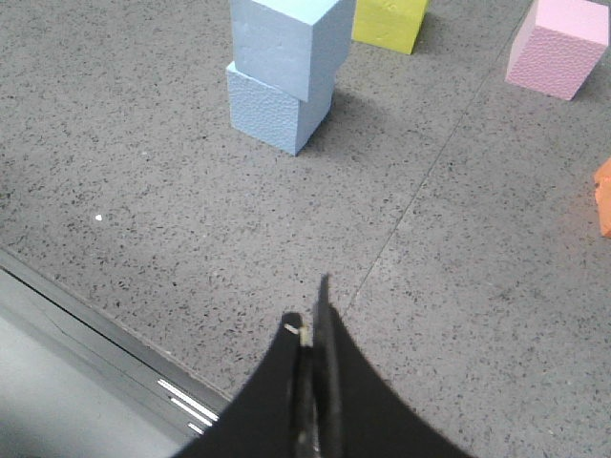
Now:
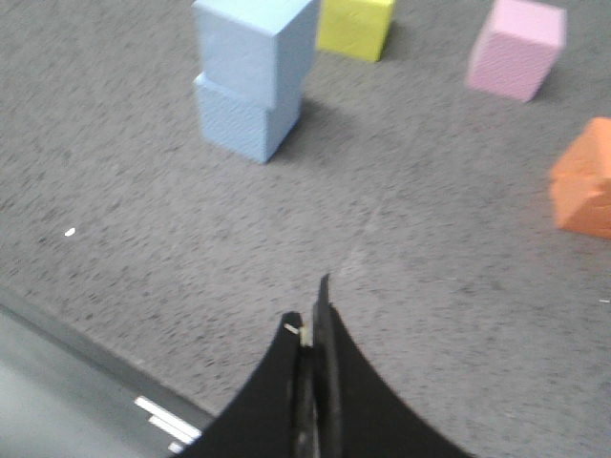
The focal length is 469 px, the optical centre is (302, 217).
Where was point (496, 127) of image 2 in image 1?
[537, 126]
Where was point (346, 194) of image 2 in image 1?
[379, 190]
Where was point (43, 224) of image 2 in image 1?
[70, 210]
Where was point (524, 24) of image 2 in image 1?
[570, 19]
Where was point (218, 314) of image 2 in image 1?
[247, 308]
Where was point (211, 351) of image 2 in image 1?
[241, 346]
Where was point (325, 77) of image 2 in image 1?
[358, 69]
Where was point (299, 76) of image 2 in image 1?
[337, 66]
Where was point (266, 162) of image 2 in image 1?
[297, 154]
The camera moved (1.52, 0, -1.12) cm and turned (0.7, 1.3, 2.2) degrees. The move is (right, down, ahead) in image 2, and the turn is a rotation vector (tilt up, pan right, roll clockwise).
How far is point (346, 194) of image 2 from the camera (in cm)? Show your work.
In image 1: (379, 190)
Lens distortion: small
Without the rotation = (379, 190) rotated by (-0.7, -1.3, -2.2) degrees = (367, 193)
Parallax in x = 367 - 346 = 21 px
Pixels from centre = 367 - 302 = 65 px
Depth = (focal length * move right - pixels from centre * move ahead) / parallax = (469 * 1.52 - 65 * (-1.12)) / 21 = (712.88 - (-72.8)) / 21 = 785.68 / 21 = 37.4 cm
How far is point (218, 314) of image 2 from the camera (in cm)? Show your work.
In image 1: (247, 308)
Lens distortion: small
Without the rotation = (247, 308) rotated by (-0.7, -1.3, -2.2) degrees = (240, 316)
Parallax in x = 240 - 218 = 22 px
Pixels from centre = 240 - 302 = -62 px
Depth = (focal length * move right - pixels from centre * move ahead) / parallax = (469 * 1.52 - (-62) * (-1.12)) / 22 = (712.88 - 69.44) / 22 = 643.44 / 22 = 29.2 cm
